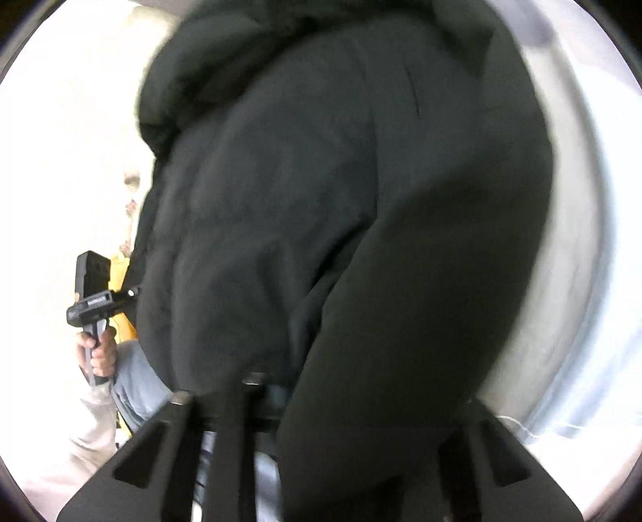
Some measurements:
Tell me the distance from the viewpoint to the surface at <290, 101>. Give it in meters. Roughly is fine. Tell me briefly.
About 0.17 m.
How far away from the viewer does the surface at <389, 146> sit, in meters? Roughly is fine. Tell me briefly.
0.12 m, roughly.
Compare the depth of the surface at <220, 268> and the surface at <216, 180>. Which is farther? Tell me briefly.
Farther: the surface at <216, 180>
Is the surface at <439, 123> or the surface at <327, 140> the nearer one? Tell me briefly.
The surface at <439, 123>.
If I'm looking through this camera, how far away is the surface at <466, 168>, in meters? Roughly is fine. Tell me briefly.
0.09 m from the camera.
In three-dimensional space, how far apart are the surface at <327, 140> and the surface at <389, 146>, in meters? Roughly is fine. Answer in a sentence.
I'd say 0.04 m.
